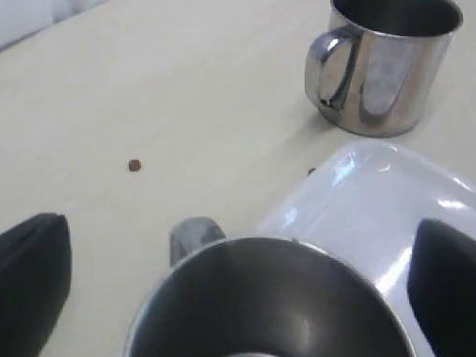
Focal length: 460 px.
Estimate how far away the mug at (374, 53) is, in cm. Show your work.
Real size ≈ 7.3 cm
Endpoints: (326, 32), (432, 79)
Size in pixels = √((432 − 326)² + (79 − 32)²) = 116 px
Distance from the camera = focal length × real size ÷ size in pixels = 460 × 7.3 ÷ 116 = 28.9 cm
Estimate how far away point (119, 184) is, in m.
0.264
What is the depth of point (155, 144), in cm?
28.9
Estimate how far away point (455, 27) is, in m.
0.266
